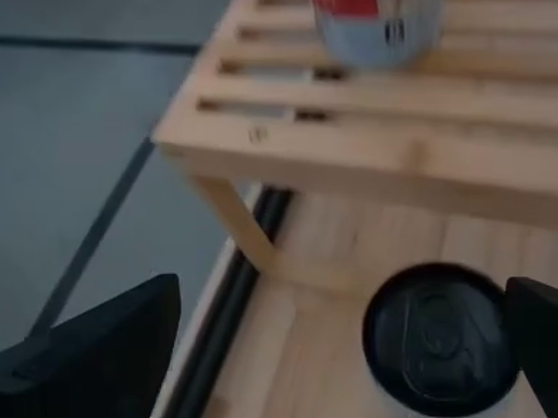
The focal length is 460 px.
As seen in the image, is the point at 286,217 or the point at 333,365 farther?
the point at 286,217

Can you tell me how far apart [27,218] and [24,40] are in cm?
127.2

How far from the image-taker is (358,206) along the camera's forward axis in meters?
0.37

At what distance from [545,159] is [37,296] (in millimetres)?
1658

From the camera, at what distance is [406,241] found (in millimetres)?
342

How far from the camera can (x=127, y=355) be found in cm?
8.1

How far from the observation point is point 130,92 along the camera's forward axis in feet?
6.57

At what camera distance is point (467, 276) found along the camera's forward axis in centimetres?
16.0

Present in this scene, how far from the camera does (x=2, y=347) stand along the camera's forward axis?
4.815 feet

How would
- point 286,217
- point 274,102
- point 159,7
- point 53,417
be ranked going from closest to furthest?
point 53,417
point 274,102
point 286,217
point 159,7

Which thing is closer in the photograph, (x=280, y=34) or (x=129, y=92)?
(x=280, y=34)

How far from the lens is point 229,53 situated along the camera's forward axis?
0.25m

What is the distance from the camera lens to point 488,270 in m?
0.31

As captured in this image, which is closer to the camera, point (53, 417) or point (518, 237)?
point (53, 417)

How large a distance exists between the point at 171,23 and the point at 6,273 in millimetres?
1298

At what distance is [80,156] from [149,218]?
0.50 metres

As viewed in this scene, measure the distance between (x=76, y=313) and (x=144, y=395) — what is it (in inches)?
60.23

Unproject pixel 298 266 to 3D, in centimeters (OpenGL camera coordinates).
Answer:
(1.6, -4.4, -35.5)

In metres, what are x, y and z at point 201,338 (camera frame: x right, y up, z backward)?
(-0.054, -0.092, -0.329)

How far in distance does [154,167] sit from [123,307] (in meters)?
1.69

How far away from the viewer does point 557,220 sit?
163mm

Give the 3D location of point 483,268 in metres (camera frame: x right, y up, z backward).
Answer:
(0.144, -0.042, -0.313)

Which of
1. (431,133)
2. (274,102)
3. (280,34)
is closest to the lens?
(431,133)
